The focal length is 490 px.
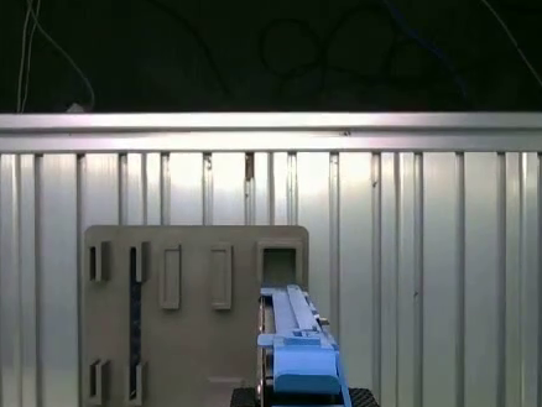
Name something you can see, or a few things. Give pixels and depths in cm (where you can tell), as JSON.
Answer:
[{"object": "disk", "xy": [298, 328]}, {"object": "grey fixture", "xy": [191, 316], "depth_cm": 45.1}]

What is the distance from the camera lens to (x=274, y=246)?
42.1 centimetres

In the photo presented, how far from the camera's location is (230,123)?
0.466m

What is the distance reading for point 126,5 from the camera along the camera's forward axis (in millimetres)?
1288

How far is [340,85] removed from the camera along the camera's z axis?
4.219 ft

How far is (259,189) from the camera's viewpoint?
1.528 feet

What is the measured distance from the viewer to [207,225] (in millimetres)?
455

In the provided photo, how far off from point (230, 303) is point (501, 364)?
266mm

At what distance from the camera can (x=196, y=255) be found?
452 millimetres

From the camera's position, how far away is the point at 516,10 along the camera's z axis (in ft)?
4.285

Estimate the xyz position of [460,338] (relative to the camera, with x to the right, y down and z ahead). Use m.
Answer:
(0.181, 0.129, 0.464)

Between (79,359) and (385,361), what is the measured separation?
0.952 ft

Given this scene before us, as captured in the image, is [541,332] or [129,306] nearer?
[129,306]

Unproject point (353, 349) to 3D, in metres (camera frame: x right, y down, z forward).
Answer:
(0.078, 0.139, 0.462)

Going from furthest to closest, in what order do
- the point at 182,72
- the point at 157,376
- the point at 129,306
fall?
the point at 182,72 > the point at 157,376 > the point at 129,306

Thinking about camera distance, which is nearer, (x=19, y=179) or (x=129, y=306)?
(x=129, y=306)

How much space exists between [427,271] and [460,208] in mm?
68

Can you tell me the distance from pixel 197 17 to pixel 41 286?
0.997 meters
